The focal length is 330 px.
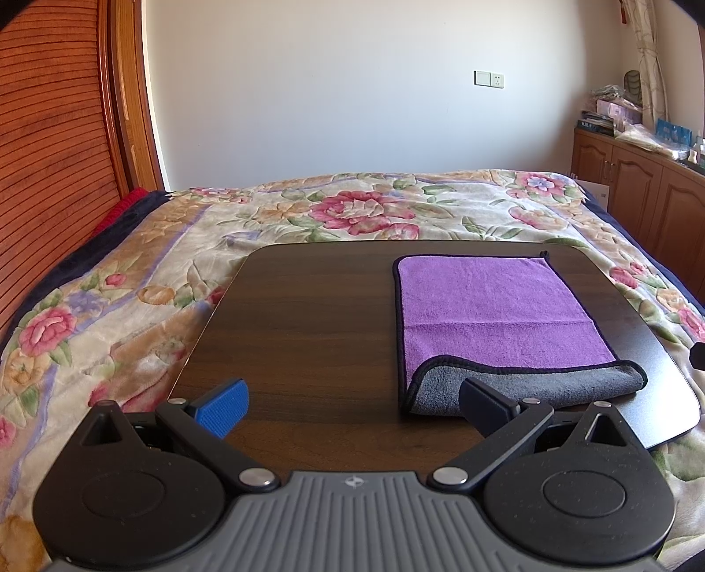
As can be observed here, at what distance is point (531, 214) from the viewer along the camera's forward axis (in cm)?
74.2

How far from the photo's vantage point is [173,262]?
0.60m

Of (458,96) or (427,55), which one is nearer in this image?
(427,55)

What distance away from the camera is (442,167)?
1.67 m

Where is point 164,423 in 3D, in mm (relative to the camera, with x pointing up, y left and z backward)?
(-34, 55, -78)

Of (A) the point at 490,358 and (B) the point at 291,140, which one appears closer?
(A) the point at 490,358

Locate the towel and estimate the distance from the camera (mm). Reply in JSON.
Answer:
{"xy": [497, 308], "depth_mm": 421}

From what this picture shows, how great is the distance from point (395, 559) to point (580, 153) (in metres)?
2.14

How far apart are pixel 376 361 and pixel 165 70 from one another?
81.04 inches

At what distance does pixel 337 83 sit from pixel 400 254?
1.38 m

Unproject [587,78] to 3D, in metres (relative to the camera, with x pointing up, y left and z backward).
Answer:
(1.355, -1.383, -1.225)

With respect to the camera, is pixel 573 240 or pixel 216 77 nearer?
pixel 573 240

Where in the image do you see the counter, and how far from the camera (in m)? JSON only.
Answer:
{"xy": [308, 330], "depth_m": 0.411}

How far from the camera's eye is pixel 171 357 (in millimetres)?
400

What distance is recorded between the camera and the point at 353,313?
43.4cm

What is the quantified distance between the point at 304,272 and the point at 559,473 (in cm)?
50.3

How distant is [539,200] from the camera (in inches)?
33.54

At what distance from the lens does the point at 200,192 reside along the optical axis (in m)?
0.94

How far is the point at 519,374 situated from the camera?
309mm
